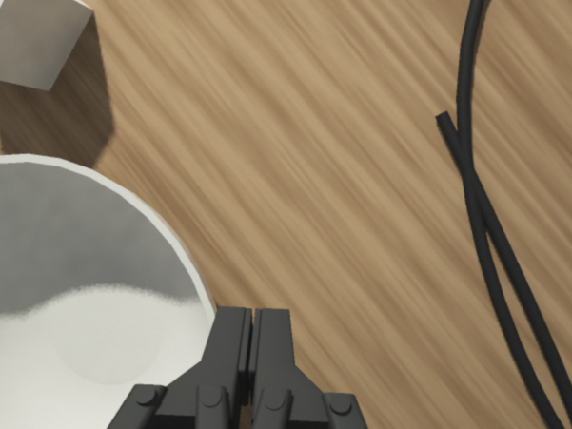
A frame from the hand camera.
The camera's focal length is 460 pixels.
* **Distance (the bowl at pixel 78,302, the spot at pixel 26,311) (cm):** 3.1
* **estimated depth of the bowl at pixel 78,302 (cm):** 23.1
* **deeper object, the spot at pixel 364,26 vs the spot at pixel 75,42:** spot at pixel 75,42
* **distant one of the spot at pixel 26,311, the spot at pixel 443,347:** spot at pixel 26,311
